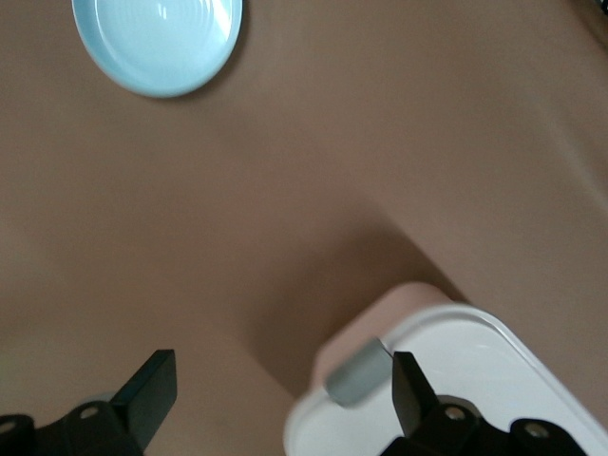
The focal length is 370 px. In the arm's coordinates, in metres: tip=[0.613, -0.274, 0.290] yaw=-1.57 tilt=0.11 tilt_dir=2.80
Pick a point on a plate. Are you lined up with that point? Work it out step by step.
Plate: pixel (159, 47)
Where the gripper would land: (307, 237)
Error right in the image ≈ -0.163 m
Error up in the image ≈ 0.221 m
Image right, in the arm's axes = (cos(yaw), sin(yaw)) = (cos(-1.57), sin(-1.57)) = (0.001, -1.000)
Image up, in the arm's axes = (-sin(yaw), cos(yaw)) = (1.000, 0.001)
Move = error right × image right + error up × image up = -0.163 × (0.001, -1.000) + 0.221 × (1.000, 0.001) = (0.221, 0.163) m
Goal = tip + move = (0.613, -0.274) + (0.221, 0.163) = (0.834, -0.111) m
Length of the move = √(0.221² + 0.163²) = 0.275 m
Lined up (within 0.02 m)? 0.275 ≥ 0.02, so no
